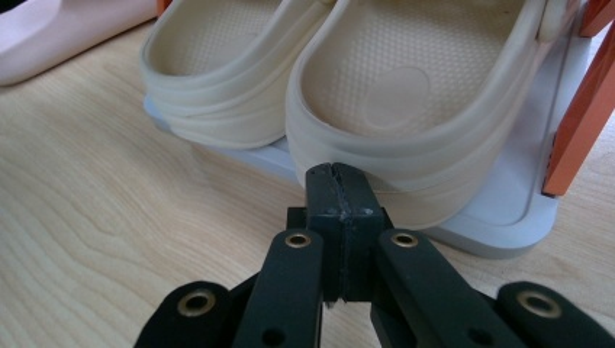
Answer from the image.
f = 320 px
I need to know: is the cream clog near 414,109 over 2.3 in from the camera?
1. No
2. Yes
2
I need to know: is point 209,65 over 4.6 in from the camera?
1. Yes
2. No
1
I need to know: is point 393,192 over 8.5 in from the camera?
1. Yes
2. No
2
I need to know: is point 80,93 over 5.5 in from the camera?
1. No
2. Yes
2
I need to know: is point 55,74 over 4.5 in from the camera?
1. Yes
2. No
1
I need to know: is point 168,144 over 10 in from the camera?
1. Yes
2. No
2
